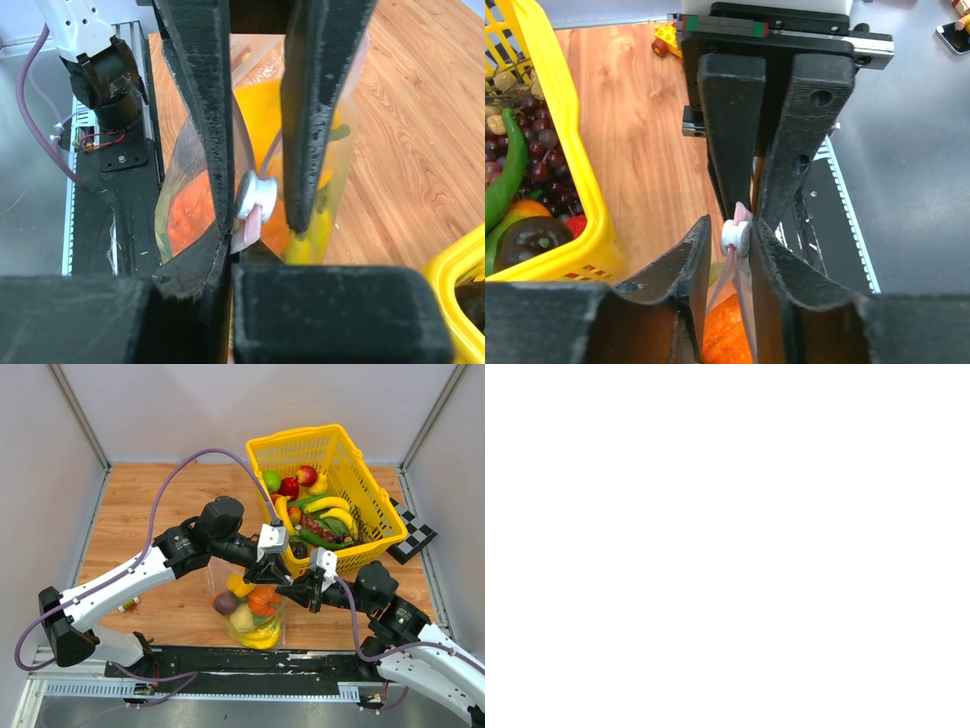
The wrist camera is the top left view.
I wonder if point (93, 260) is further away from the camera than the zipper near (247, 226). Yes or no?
yes
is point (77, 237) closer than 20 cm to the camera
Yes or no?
no
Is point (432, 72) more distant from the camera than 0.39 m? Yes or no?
yes
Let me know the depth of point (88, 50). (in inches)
approximately 15.4 in
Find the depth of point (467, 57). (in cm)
approximately 61.2 cm
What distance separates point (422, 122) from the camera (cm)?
approximately 52.1 cm
